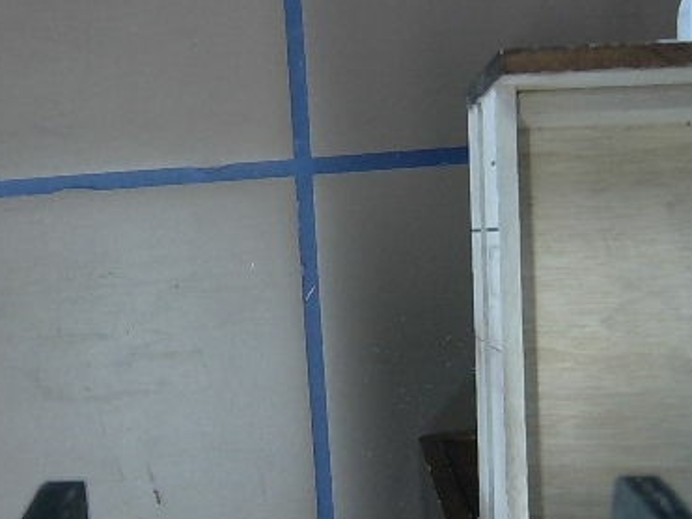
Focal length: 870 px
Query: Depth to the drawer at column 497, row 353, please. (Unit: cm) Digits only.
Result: 36.1
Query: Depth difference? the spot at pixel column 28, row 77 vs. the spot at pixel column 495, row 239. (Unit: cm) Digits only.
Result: 13.4
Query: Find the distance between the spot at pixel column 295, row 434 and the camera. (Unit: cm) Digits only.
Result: 52.3
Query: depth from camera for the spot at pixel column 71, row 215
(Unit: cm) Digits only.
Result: 50.1
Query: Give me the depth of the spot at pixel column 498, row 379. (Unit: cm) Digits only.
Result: 35.9
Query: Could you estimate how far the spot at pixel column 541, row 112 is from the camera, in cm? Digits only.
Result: 37.3
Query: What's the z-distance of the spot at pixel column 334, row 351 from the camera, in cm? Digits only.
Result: 51.7
